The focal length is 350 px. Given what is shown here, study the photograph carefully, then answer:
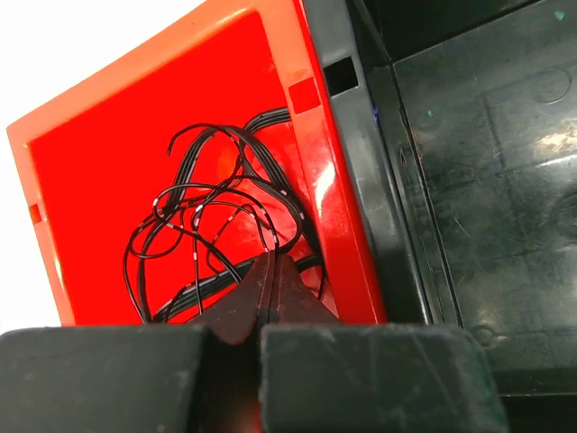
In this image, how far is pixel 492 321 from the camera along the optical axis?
133 millimetres

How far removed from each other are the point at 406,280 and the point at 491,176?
7.9 centimetres

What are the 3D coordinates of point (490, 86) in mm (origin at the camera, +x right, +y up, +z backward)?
(73, 49, -128)

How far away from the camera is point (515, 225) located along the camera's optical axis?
127mm

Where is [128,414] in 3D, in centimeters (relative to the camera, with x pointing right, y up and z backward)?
(-1.4, -1.6, -2.9)

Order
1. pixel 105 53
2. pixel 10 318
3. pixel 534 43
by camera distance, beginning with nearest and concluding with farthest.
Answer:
pixel 534 43 → pixel 105 53 → pixel 10 318

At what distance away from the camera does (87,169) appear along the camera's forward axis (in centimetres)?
13.8

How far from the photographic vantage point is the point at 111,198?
145 millimetres

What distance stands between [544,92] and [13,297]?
365 millimetres

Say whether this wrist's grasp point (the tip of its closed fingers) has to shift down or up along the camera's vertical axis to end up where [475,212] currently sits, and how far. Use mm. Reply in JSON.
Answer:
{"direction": "up", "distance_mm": 20}

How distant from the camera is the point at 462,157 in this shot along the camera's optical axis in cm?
13.2

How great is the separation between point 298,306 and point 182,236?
0.293 feet

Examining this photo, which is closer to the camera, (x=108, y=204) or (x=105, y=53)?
(x=108, y=204)

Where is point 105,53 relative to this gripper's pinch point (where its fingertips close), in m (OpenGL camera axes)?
(-0.106, 0.117, -0.061)

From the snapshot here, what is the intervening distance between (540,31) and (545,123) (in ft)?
0.103

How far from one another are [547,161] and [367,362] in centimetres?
12.8

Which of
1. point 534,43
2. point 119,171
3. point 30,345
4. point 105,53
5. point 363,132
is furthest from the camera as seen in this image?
point 105,53

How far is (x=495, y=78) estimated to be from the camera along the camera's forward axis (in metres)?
0.127

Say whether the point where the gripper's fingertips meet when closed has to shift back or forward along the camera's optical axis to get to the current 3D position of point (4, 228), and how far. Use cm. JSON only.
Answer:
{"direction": "forward", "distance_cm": 12.5}

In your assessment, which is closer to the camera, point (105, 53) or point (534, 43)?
point (534, 43)

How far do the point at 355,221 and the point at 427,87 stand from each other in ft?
0.293

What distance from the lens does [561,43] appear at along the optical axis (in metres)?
0.120

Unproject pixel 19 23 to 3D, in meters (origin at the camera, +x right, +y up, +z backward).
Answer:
(-0.187, 0.136, -0.241)

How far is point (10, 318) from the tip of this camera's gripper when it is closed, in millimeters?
268

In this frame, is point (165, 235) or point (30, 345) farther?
point (165, 235)

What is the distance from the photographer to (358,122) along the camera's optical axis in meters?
0.076

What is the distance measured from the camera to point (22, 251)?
0.268 meters
